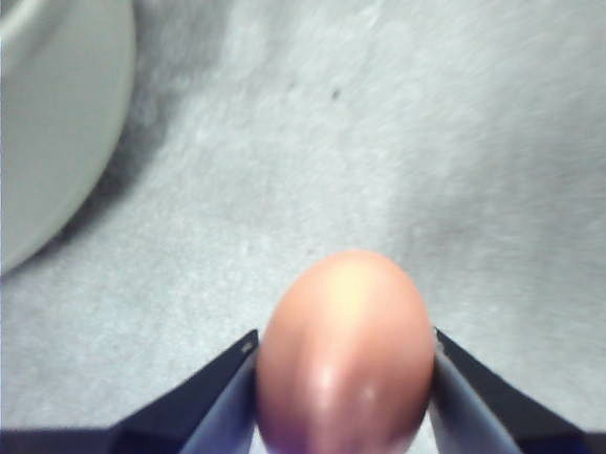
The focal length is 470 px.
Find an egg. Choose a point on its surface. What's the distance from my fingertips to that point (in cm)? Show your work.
Where the fingertips would meet: pixel (343, 341), depth ≈ 13.4 cm
Egg: pixel (346, 357), depth ≈ 9.9 cm
Ahead = object depth − fingertip depth = 9.9 − 13.4 = -3.5 cm
Right of the fingertips ≈ 0.1 cm
Down from the fingertips ≈ -0.4 cm
Straight-line distance = √(ahead² + right² + down²) = √((-3.5)² + 0.1² + (-0.4)²) = 3.5 cm
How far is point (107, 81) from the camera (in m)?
0.211
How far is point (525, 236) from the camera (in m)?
0.237
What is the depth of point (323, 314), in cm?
10.6
